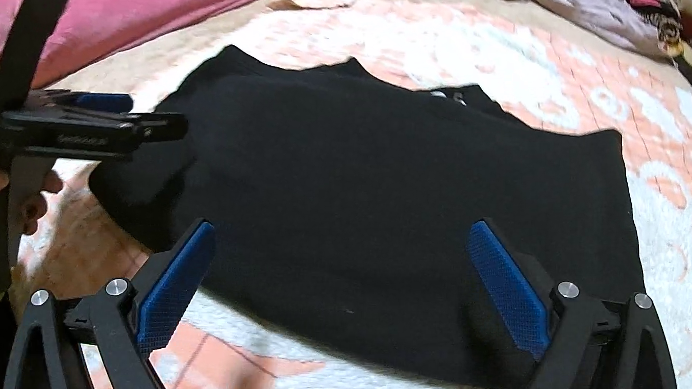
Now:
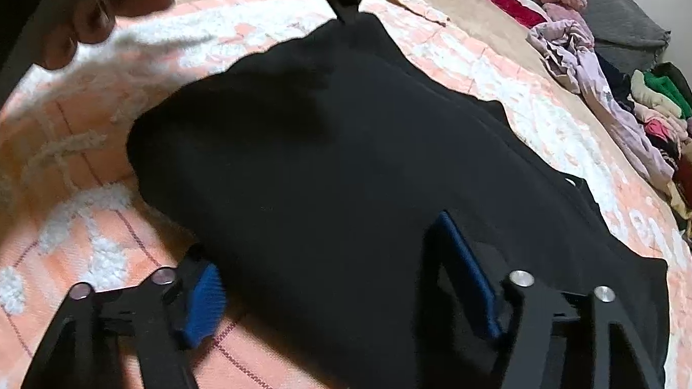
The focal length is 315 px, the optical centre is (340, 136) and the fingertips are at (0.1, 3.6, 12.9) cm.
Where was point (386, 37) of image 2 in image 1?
[244, 57]
